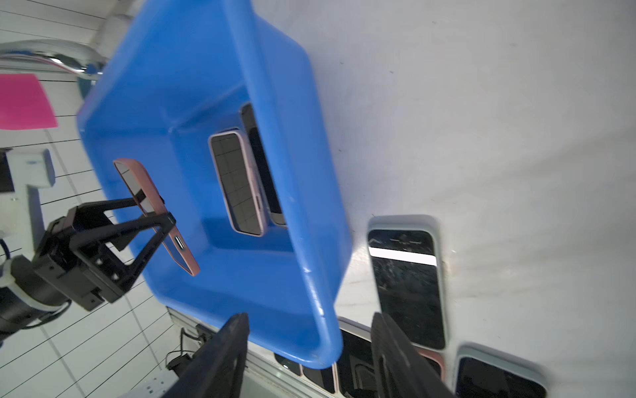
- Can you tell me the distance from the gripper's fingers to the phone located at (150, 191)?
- I'd put it at 0.222m.
